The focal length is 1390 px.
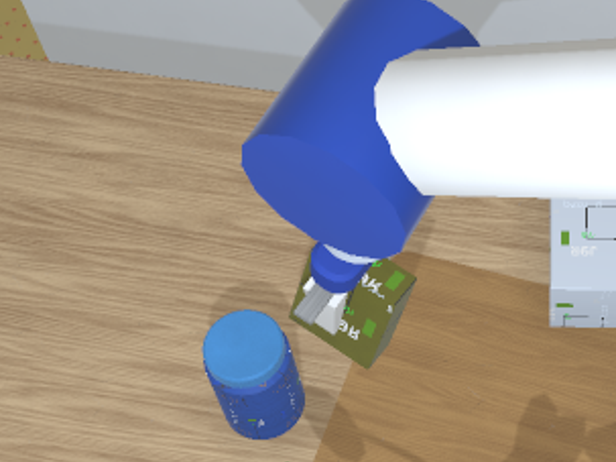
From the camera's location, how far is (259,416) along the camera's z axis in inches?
43.75

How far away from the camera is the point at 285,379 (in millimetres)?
1093

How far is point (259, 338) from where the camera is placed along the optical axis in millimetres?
1081

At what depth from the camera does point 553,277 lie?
3.682ft

